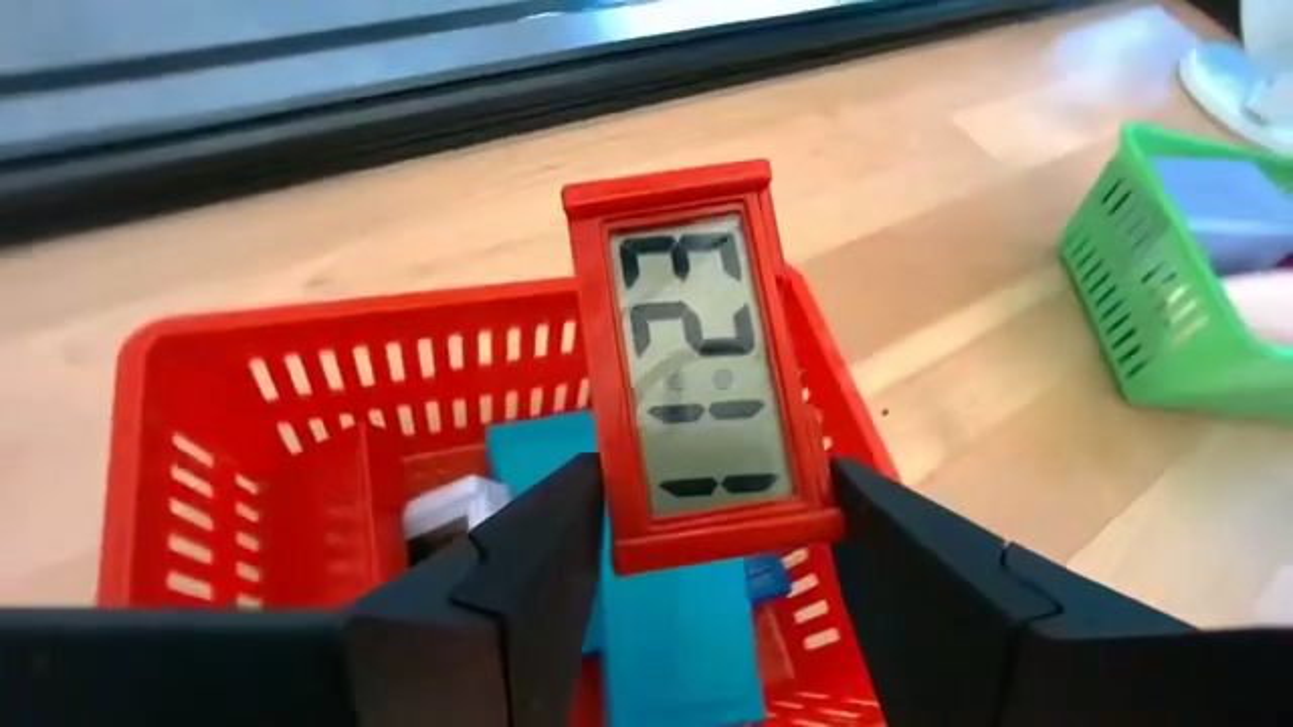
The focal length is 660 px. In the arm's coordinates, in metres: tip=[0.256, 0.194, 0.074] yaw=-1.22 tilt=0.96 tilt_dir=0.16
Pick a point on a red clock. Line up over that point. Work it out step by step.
Red clock: pixel (702, 364)
Going straight down, the gripper lands at: (713, 483)
Error right in the picture ≈ -0.008 m
Error up in the picture ≈ 0.011 m
Picture right, in the arm's axes = (cos(yaw), sin(yaw)) = (cos(-1.22), sin(-1.22)) = (0.344, -0.939)
Picture up, in the arm's axes = (-sin(yaw), cos(yaw)) = (0.939, 0.344)
Move = error right × picture right + error up × picture up = -0.008 × (0.344, -0.939) + 0.011 × (0.939, 0.344) = (0.008, 0.011) m
New position = tip + move = (0.256, 0.194) + (0.008, 0.011) = (0.264, 0.205) m
Length of the move = √(0.008² + 0.011²) = 0.014 m
Already lined up (within 0.02 m)? 0.014 < 0.02, so yes
